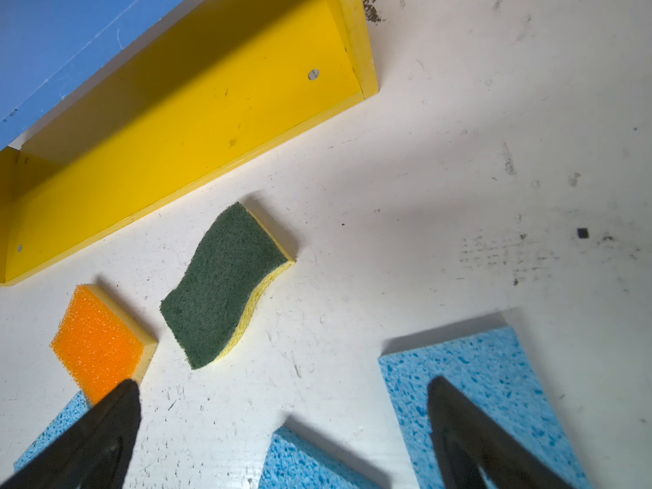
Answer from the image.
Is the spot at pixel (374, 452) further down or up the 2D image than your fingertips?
down
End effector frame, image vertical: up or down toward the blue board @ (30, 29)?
up
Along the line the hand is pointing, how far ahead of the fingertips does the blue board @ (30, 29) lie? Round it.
15 centimeters
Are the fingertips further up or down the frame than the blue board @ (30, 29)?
down
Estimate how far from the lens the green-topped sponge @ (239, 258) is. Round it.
23 centimeters
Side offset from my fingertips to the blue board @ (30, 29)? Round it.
15 centimeters to the left
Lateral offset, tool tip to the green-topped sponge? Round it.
3 centimeters to the left
